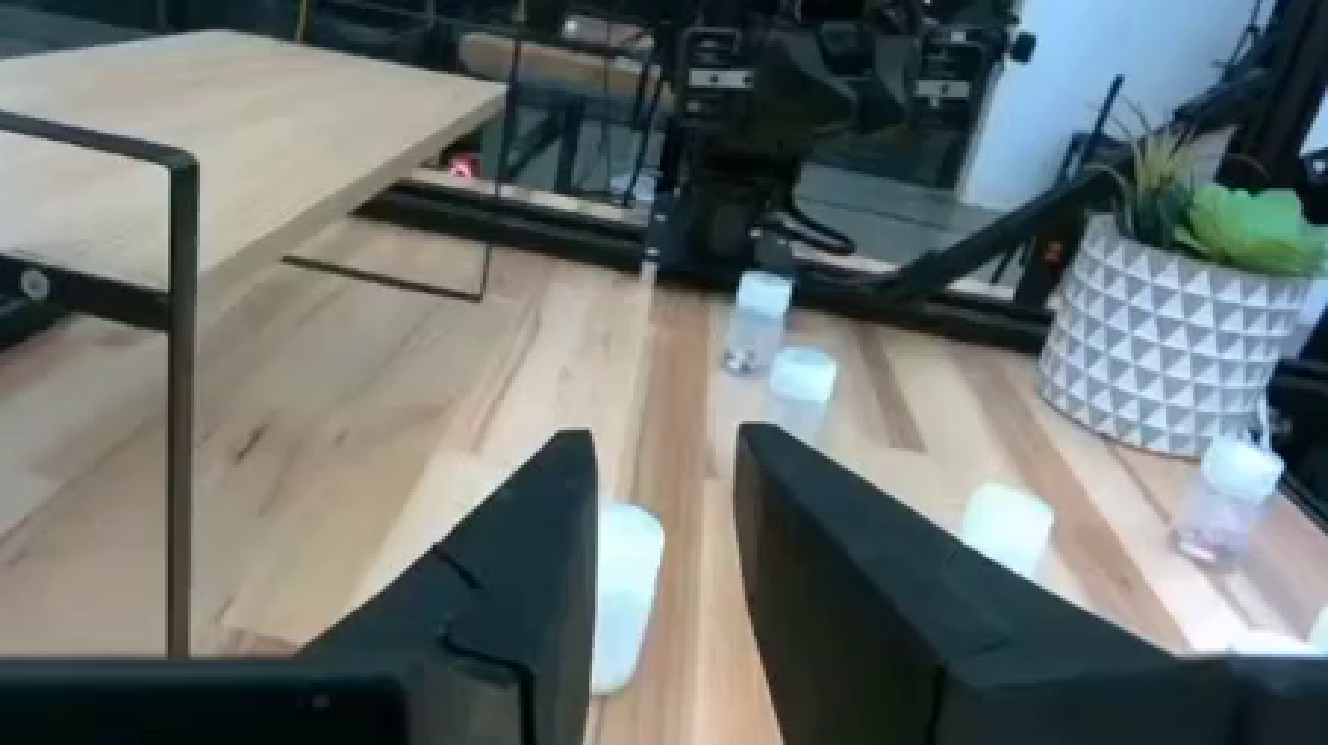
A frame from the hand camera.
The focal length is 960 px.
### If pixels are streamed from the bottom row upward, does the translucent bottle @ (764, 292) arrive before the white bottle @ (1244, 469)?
no

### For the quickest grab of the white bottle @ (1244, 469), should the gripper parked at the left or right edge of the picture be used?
right

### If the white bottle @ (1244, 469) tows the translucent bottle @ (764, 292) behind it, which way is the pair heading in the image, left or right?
right

